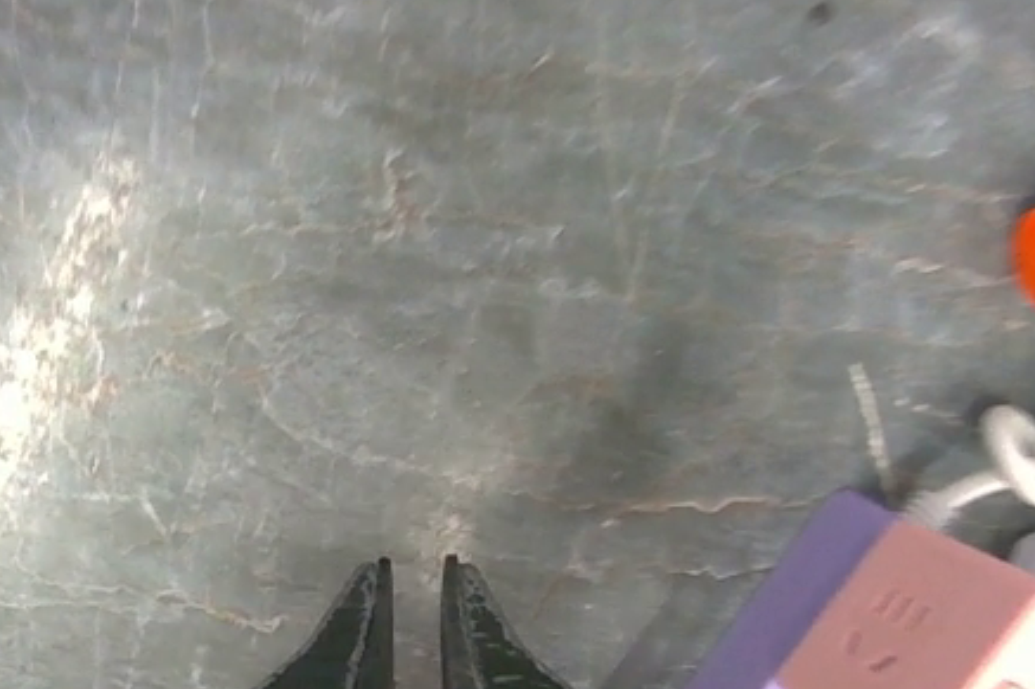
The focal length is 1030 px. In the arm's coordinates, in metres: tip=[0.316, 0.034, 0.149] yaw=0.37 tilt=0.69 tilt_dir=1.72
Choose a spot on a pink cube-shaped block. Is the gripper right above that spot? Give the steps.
Pink cube-shaped block: at (962, 673)
Going straight down, the gripper lands at: (331, 427)
Error right in the image ~ 0.134 m
Error up in the image ~ -0.048 m
Image right, in the arm's axes = (cos(yaw), sin(yaw)) = (cos(0.37), sin(0.37)) = (0.932, 0.362)
Image up, in the arm's axes = (-sin(yaw), cos(yaw)) = (-0.362, 0.932)
Move = error right * image right + error up * image up = 0.134 * (0.932, 0.362) + (-0.048) * (-0.362, 0.932) = (0.142, 0.004) m
New position = tip + move = (0.316, 0.034) + (0.142, 0.004) = (0.458, 0.038) m
Length of the move = sqrt(0.142**2 + 0.004**2) = 0.142 m
Lined up (within 0.02 m)? 0.142 >= 0.02, so no
